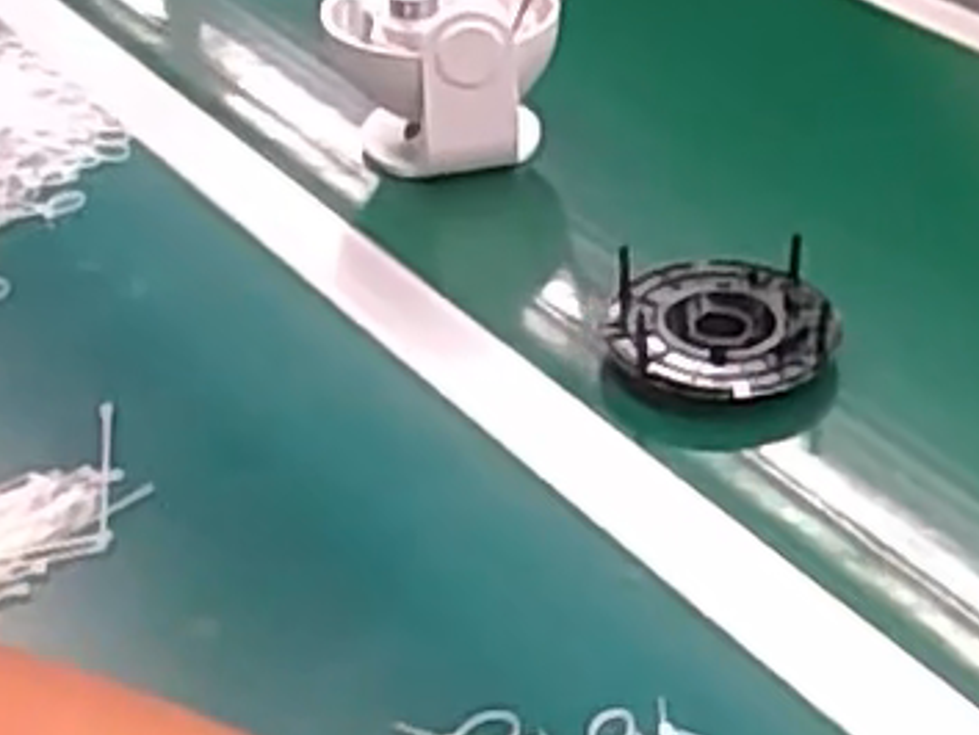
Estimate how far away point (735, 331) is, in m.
0.722
